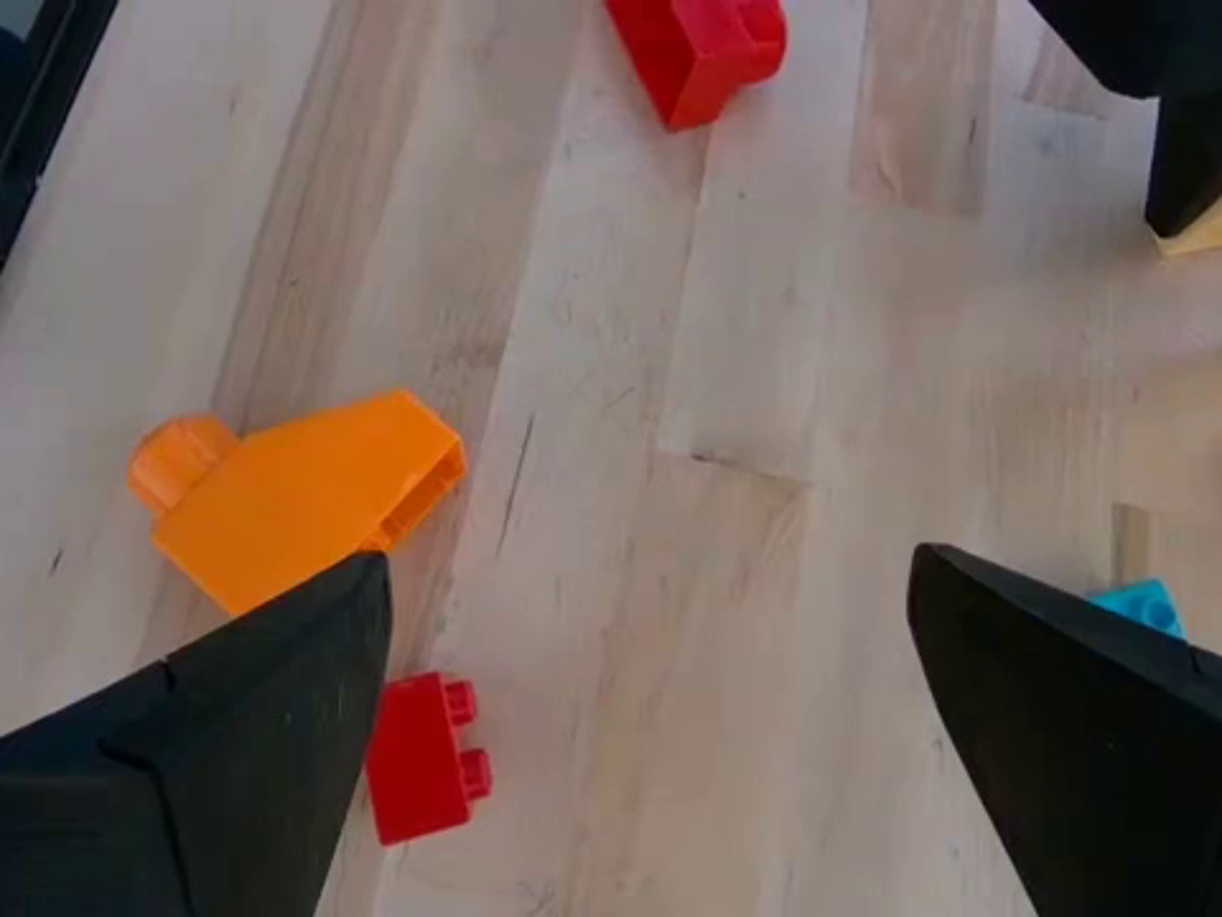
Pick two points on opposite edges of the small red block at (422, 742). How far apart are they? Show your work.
Physical size ≈ 3.2 cm
Edge pixels: (409, 679), (440, 831)
Size in the image = sqrt((440 - 409)^2 + (831 - 679)^2) = 155 px
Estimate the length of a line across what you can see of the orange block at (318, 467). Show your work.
Physical size ≈ 6.8 cm
Edge pixels: (154, 540), (436, 415)
Size in the image = sqrt((436 - 154)^2 + (540 - 415)^2) = 308 px
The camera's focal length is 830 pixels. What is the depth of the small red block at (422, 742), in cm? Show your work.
Distance = focal length * physical size / size in the image = 830 * 3.2 / 155 = 17.1 cm
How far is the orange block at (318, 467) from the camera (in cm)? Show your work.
Distance = focal length * physical size / size in the image = 830 * 6.8 / 308 = 18.3 cm
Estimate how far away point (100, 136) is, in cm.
24.3
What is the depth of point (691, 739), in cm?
21.0
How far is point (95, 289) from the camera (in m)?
0.23
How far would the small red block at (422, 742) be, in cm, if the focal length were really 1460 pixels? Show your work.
Distance = focal length * physical size / size in the image = 1460 * 3.2 / 155 = 30.1 cm
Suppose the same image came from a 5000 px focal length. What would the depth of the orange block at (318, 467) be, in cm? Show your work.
Distance = focal length * physical size / size in the image = 5000 * 6.8 / 308 = 110.4 cm
